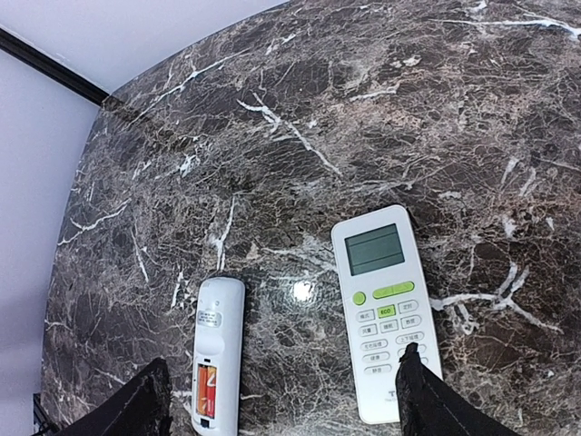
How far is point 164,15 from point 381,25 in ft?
1.214

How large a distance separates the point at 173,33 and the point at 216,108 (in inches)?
9.94

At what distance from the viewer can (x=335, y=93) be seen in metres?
0.268

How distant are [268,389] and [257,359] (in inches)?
1.02

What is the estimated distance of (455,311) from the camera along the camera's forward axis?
0.558ft

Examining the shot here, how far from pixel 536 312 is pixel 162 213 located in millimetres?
365

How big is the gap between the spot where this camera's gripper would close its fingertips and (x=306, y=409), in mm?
137

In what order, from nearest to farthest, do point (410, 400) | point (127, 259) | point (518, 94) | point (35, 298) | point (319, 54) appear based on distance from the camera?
1. point (410, 400)
2. point (518, 94)
3. point (319, 54)
4. point (127, 259)
5. point (35, 298)

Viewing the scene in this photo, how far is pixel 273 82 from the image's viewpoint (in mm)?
315

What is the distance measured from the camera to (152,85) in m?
0.479

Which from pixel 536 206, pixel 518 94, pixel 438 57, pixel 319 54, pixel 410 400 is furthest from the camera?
pixel 319 54

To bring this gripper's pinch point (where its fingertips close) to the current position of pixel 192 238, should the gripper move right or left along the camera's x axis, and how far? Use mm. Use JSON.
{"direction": "left", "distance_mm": 91}

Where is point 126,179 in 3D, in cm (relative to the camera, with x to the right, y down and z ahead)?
(-23.0, -5.8, 42.0)

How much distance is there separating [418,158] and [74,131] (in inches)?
28.45

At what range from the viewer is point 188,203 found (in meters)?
0.326

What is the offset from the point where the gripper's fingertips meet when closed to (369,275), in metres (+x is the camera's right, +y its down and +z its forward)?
(0.055, -0.015, 0.098)

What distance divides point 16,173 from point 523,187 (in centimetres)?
78.9

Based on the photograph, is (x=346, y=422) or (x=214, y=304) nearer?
(x=346, y=422)

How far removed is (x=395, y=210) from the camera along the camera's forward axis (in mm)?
195

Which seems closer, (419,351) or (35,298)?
(419,351)

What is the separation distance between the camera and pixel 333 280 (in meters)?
0.219

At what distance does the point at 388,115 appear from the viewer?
23.4 cm

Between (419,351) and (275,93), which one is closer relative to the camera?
(419,351)

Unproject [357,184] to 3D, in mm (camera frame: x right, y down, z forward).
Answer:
(58, -26, 232)

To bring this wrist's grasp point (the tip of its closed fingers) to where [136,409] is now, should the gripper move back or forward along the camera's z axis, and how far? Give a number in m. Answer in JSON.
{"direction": "back", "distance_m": 0.026}

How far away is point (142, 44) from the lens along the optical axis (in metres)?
0.491

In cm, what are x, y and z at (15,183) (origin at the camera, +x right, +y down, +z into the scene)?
(-55.6, -7.2, 48.2)
